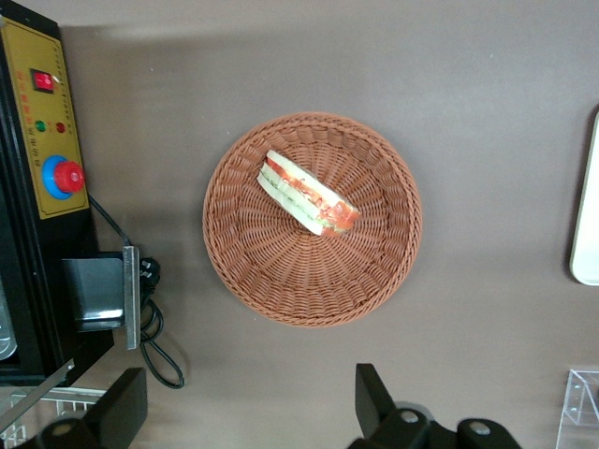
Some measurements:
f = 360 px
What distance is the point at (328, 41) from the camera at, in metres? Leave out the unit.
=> 0.486
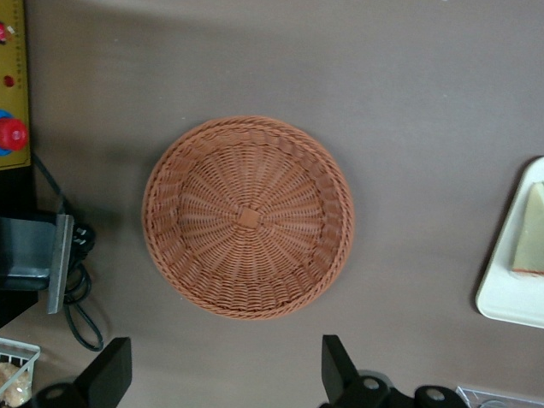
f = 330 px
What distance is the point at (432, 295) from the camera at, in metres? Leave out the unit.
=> 0.529
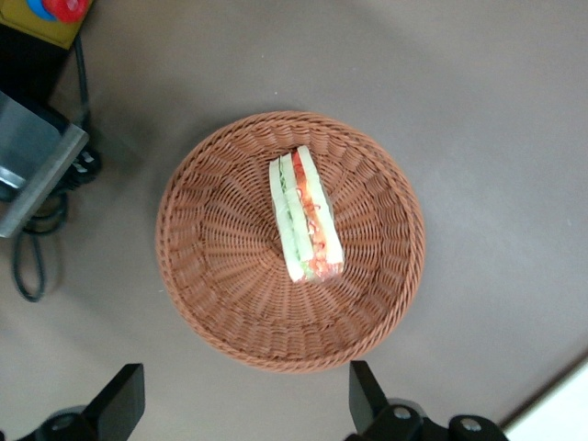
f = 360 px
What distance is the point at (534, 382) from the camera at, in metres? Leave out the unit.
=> 0.451
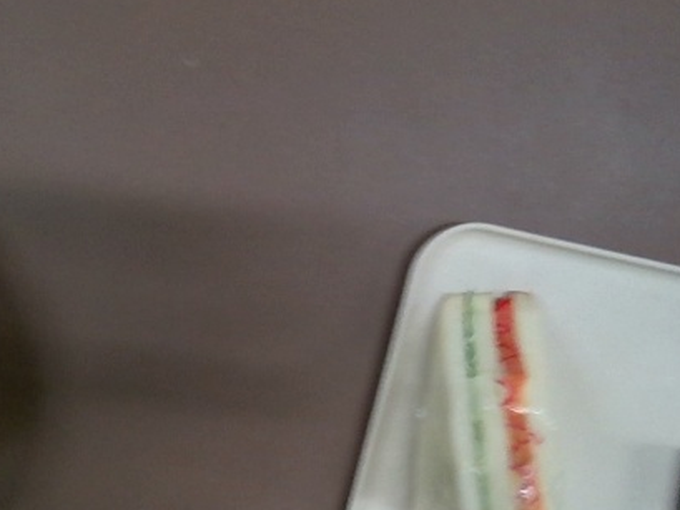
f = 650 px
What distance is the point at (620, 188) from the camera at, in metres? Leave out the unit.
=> 0.361
